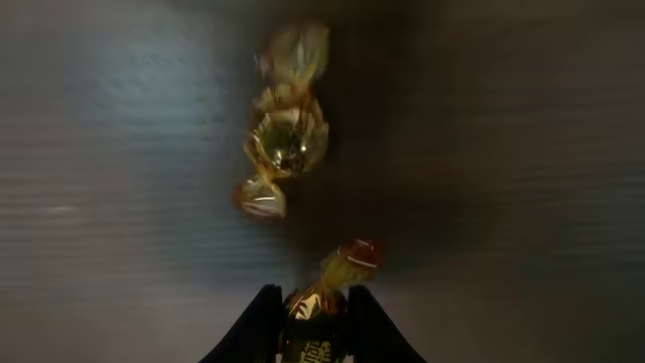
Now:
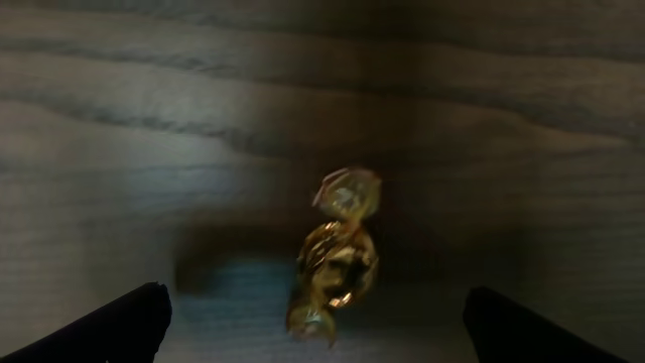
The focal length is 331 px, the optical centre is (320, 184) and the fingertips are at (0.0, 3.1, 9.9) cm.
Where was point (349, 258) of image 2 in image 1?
[295, 119]
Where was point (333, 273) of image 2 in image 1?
[279, 139]
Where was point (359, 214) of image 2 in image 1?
[307, 75]
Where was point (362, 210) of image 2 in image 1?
[311, 69]
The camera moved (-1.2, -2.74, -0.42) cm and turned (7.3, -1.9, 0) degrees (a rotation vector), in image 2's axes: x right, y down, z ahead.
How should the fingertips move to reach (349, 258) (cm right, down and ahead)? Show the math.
In image 1: (295, 119)
Lens distortion: small
Without the rotation = (295, 119) rotated by (-7.3, 1.9, 0) degrees = (306, 162)
Disparity in y = 162 - 258 = -96 px
Pixels from centre = 162 - 184 = -22 px
Depth = (focal length * move down - pixels from centre * move ahead) / disparity = (331 * (-2.74) - (-22) * (-0.42)) / (-96) = (-906.94 - 9.24) / (-96) = -916.18 / (-96) = 9.5 cm
Right of the camera = (x - centre x) * depth / focal length = (349 - 320) * 9.5 / 331 = 0.8 cm
Down from the camera = (y - centre y) * depth / focal length = (258 - 184) * 9.5 / 331 = 2.1 cm
Offset = (right, down, depth) - fingertips = (0.8, 2.1, 9.5) - (0.0, 3.1, 9.9) = (0.8, -1.0, -0.4) cm
Between the fingers? maybe
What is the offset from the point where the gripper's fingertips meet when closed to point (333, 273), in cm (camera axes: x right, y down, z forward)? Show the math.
In image 1: (279, 139)
Lens distortion: small
Without the rotation = (279, 139) rotated by (-7.3, 1.9, 0) degrees = (290, 182)
Disparity in y = 182 - 273 = -91 px
Pixels from centre = 182 - 184 = -2 px
Depth = (focal length * move down - pixels from centre * move ahead) / disparity = (331 * (-2.74) - (-2) * (-0.42)) / (-91) = (-906.94 - 0.84) / (-91) = -907.78 / (-91) = 10.0 cm
Right of the camera = (x - centre x) * depth / focal length = (333 - 320) * 10.0 / 331 = 0.4 cm
Down from the camera = (y - centre y) * depth / focal length = (273 - 184) * 10.0 / 331 = 2.7 cm
Offset = (right, down, depth) - fingertips = (0.4, 2.7, 10.0) - (0.0, 3.1, 9.9) = (0.4, -0.4, 0.1) cm
Between the fingers? yes
